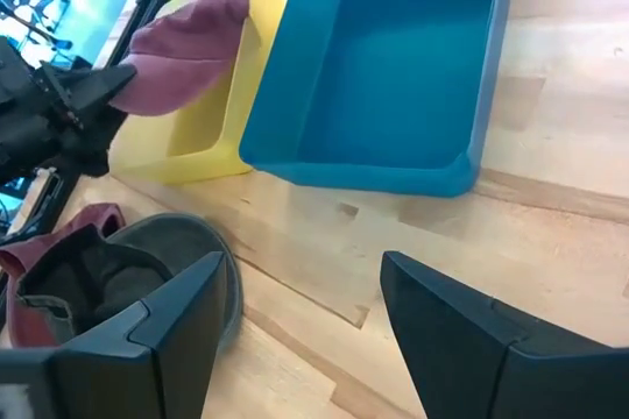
Q1. tell me up or down in the wrist image to point at the blue bin seen at (368,120)
A1. Go up to aim at the blue bin seen at (368,120).

Q2. need to line the fingers up with the blue bin seen at (368,120), which way, left or right?
A2. Going by the photo, right.

Q3. Along the gripper's forward direction, how far do the fingertips have left to the blue bin seen at (368,120)?
A3. 10.1 in along the approach axis.

